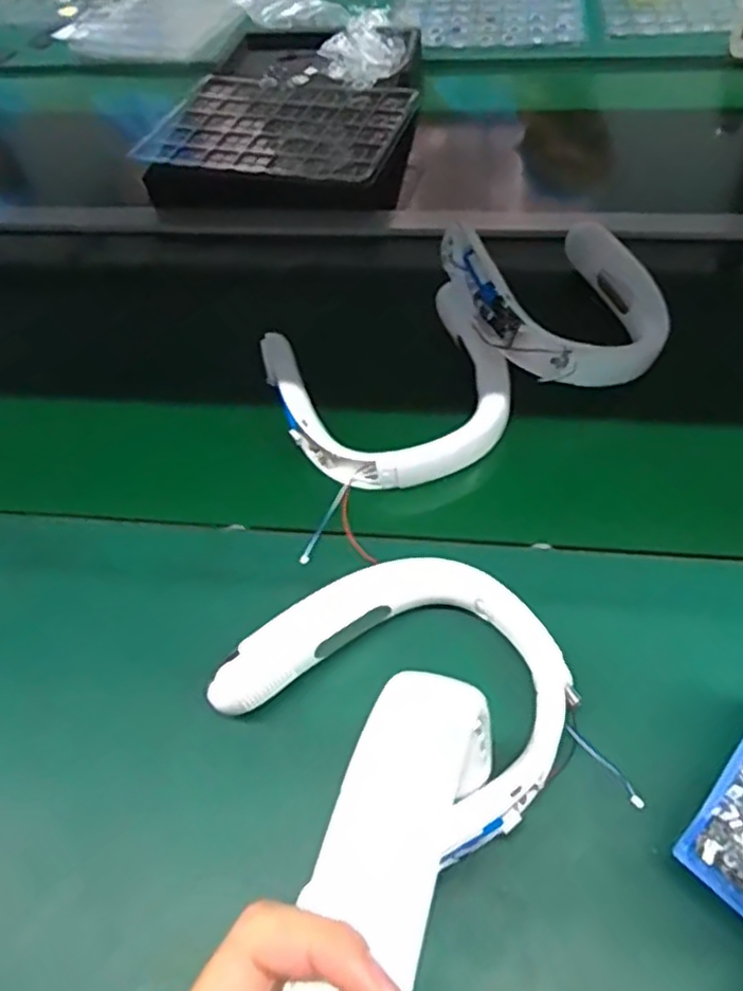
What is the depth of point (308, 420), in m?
0.62
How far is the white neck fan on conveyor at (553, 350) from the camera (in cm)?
67.6
